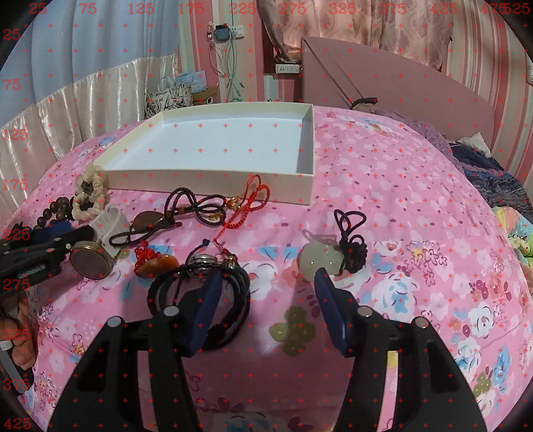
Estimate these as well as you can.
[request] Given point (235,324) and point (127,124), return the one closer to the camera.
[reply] point (235,324)
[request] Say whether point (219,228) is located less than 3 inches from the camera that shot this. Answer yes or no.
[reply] no
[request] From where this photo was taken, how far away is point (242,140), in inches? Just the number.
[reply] 11.8
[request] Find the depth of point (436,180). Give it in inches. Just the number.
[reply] 8.6
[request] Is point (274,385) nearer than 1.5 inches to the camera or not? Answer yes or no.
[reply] no
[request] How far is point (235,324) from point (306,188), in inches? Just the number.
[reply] 5.1
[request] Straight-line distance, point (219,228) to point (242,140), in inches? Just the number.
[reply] 7.0
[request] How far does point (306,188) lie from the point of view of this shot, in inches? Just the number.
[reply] 7.3
